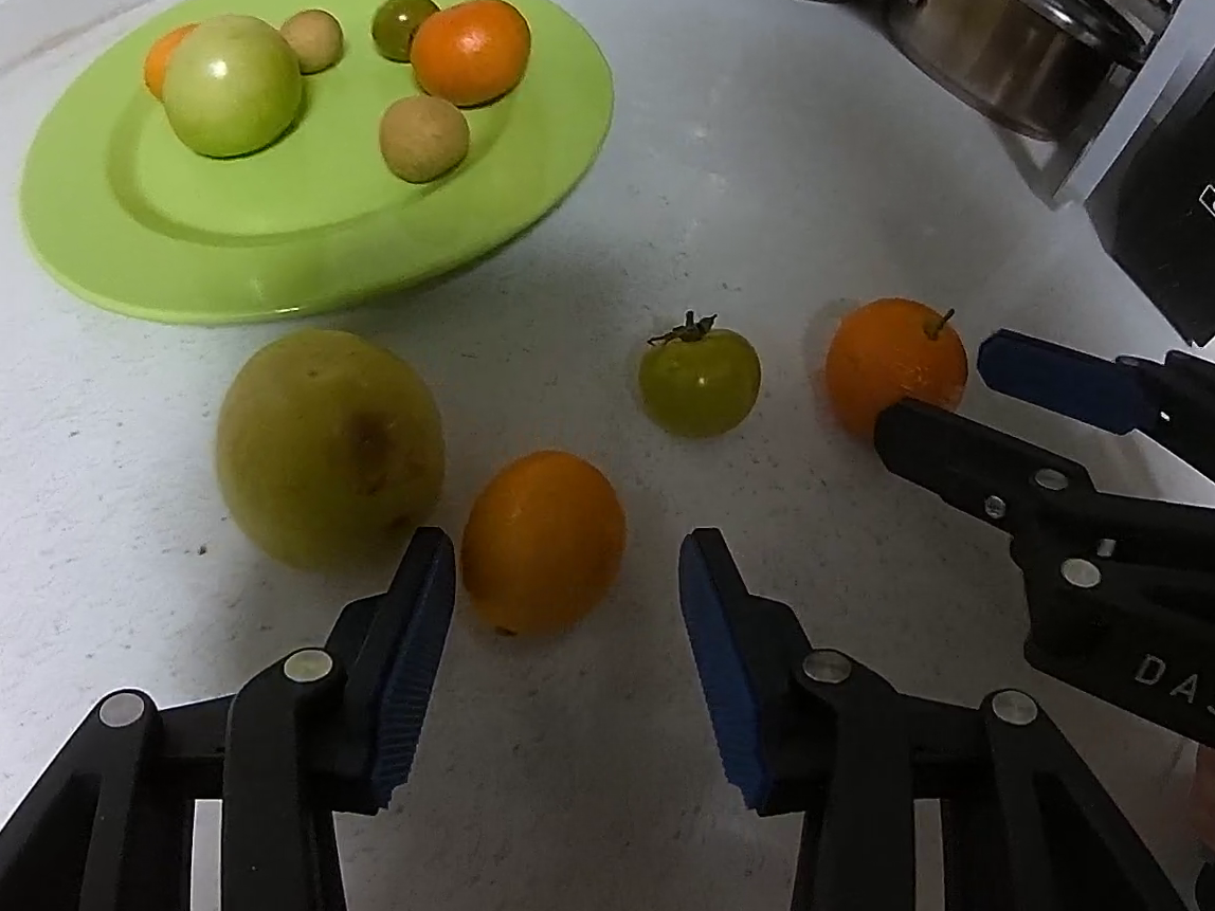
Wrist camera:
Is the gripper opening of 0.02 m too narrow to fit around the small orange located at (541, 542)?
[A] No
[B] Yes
[B]
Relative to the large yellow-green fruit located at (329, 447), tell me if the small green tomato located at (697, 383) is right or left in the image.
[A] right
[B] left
[A]
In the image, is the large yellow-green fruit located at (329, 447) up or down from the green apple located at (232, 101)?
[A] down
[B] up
[A]
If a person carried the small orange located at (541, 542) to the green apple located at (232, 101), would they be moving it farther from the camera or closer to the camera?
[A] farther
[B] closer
[A]
